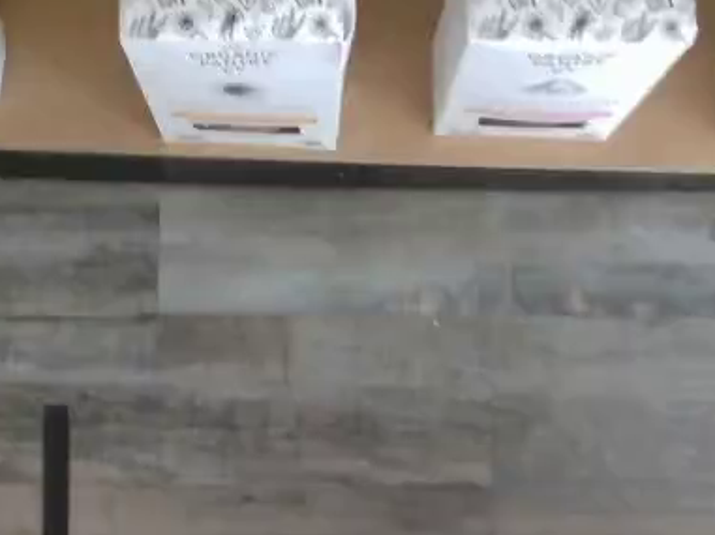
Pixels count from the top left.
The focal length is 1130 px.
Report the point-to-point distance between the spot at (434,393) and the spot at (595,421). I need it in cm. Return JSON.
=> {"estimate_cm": 11.9}
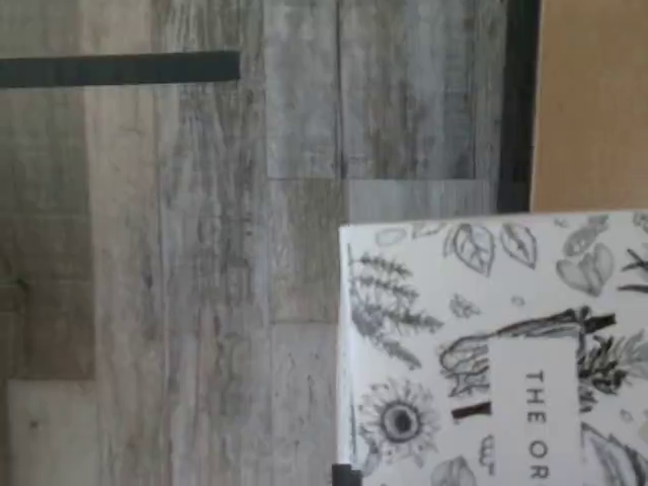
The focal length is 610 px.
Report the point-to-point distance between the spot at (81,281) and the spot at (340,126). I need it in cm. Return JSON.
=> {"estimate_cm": 20.2}
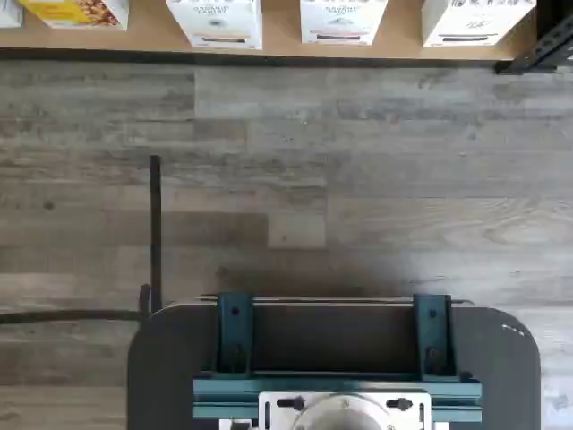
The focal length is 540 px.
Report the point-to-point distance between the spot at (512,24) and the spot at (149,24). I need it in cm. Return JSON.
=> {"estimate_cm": 58.8}
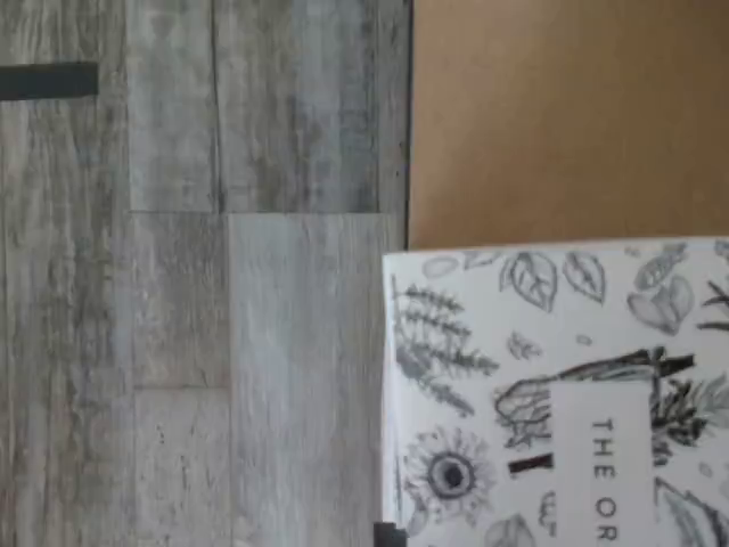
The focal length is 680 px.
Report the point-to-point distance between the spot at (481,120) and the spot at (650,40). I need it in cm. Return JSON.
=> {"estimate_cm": 7.5}
